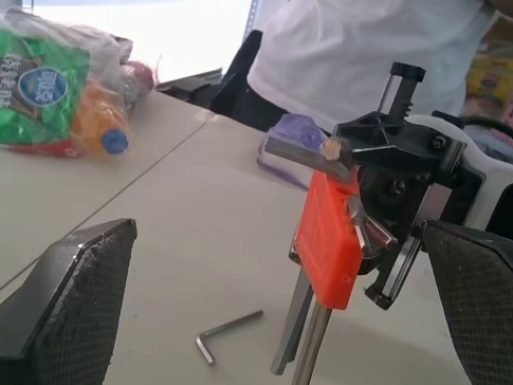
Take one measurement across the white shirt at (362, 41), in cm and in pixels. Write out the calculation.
Real size ≈ 36.0 cm
Endpoints: (279, 11), (465, 78)
Size in pixels = √((465 - 279)² + (78 - 11)²) = 198 px
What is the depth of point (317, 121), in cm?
75.4
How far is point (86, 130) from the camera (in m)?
0.460
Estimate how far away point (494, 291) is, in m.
0.074
